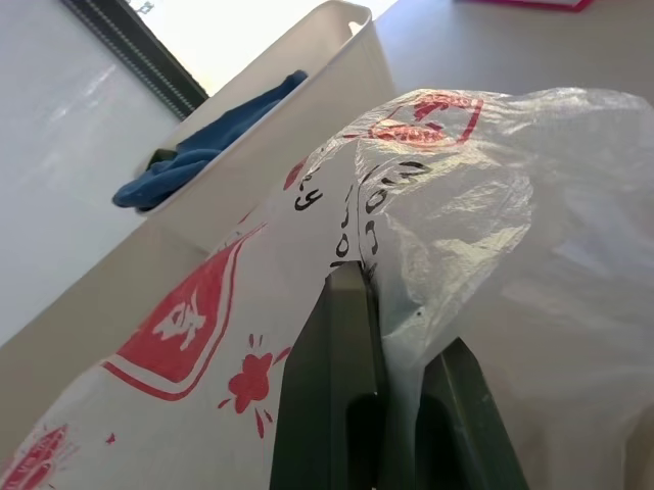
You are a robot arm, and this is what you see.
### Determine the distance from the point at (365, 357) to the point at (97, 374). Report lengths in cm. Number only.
18.5

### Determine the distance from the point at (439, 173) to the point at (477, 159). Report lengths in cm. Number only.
1.3

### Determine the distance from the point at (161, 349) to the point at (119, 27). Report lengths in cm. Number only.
66.0

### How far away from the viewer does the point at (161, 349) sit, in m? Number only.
0.176

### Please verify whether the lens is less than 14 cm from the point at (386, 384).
yes

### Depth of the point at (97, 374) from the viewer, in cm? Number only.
19.6

